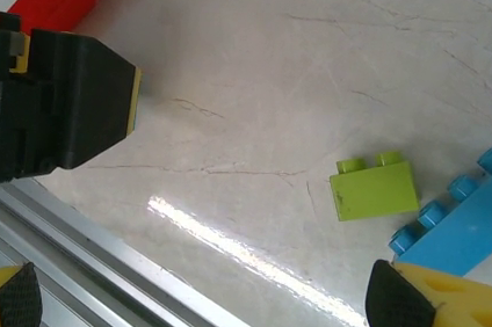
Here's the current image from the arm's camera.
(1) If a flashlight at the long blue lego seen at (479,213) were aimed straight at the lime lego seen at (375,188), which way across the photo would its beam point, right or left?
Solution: left
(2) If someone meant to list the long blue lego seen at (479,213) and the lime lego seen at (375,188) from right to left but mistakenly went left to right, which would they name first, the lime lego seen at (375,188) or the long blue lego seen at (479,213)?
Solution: the lime lego
